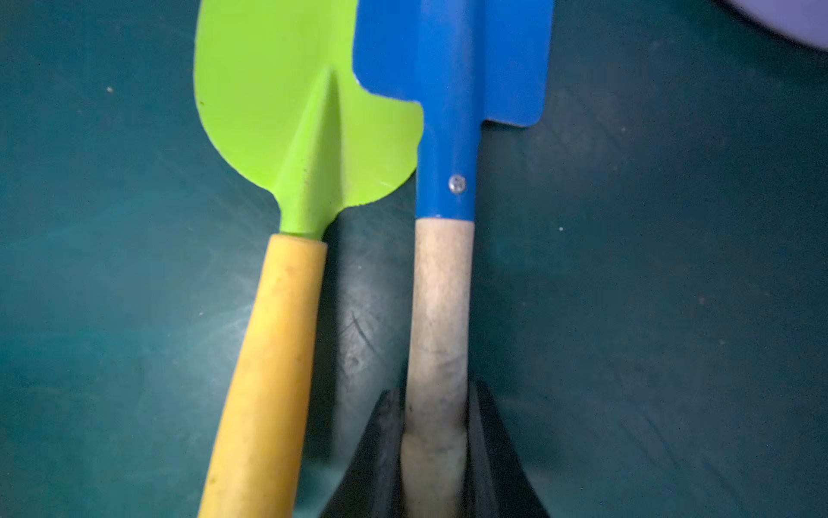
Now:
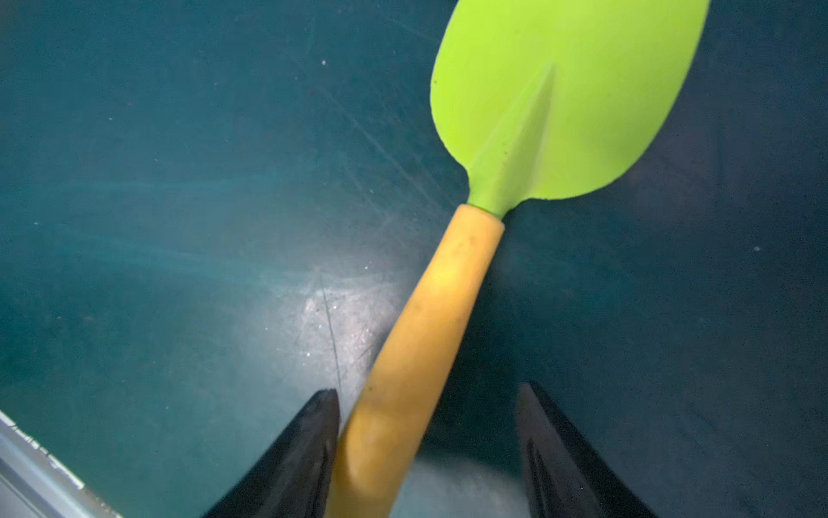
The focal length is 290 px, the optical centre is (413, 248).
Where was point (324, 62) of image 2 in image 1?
[109, 89]
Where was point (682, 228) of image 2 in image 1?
[498, 218]
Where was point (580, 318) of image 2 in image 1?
hidden
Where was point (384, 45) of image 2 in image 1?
[175, 62]
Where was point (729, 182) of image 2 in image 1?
[533, 166]
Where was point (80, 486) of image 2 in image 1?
out of view
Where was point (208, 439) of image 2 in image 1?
out of view
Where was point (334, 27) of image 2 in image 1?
[113, 46]
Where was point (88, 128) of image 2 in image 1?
out of view
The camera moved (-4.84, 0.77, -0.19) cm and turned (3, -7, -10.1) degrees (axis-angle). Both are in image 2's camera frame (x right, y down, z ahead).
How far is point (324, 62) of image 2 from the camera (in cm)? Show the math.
Same point in image 1: (109, 89)
Lens distortion: small, but non-square pixels can throw off triangulation
Depth ≈ 12.1 cm
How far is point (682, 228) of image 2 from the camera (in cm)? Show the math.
Same point in image 1: (498, 218)
Lens distortion: small
With the camera's turn undone = (498, 218) rotated by (-3, 7, 10.1) degrees = (540, 251)
Parallax in x = 540 - 682 = -142 px
Pixels from centre = 540 - 413 = 127 px
Depth = (focal length × move right - pixels from centre × move ahead) / parallax = (290 × (-4.84) - 127 × (-0.19)) / (-142) = (-1403.6 - (-24.13)) / (-142) = -1379.47 / (-142) = 9.7 cm
